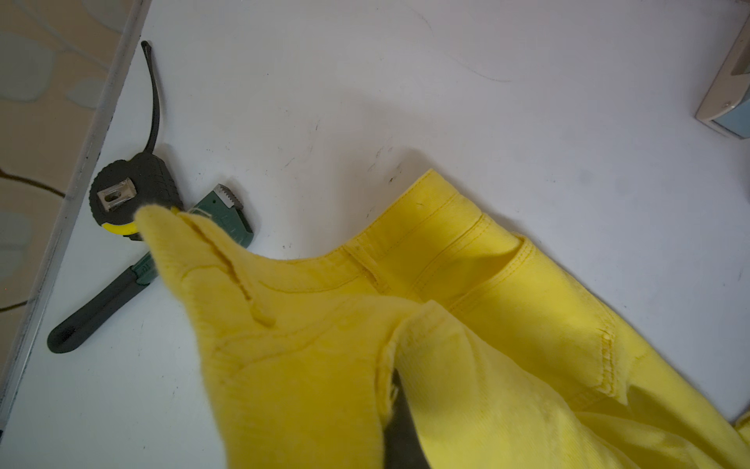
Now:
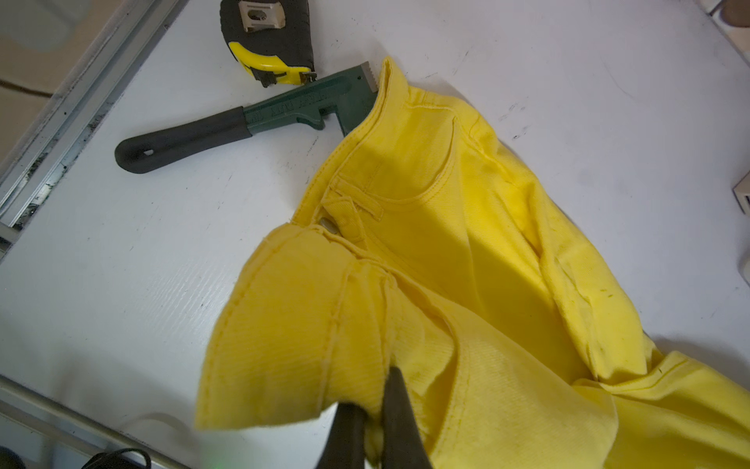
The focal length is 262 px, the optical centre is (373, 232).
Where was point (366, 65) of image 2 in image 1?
[218, 187]
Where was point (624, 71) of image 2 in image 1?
[490, 62]
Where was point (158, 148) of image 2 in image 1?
[78, 326]
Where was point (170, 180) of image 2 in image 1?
[97, 345]
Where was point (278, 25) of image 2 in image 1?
[132, 194]
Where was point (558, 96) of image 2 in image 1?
[424, 121]
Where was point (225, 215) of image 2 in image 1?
[145, 359]
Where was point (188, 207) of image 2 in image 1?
[115, 363]
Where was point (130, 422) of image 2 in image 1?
out of view
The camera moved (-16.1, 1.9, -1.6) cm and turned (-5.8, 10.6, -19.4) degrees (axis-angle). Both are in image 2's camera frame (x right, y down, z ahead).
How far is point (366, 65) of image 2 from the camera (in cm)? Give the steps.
Same point in image 1: (218, 187)
Lens distortion: small, but non-square pixels can throw off triangulation
Depth by eye ≈ 23.6 cm
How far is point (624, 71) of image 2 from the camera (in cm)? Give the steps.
Same point in image 1: (490, 62)
Lens distortion: small, but non-square pixels can throw off triangulation
Depth by eye ≈ 30.0 cm
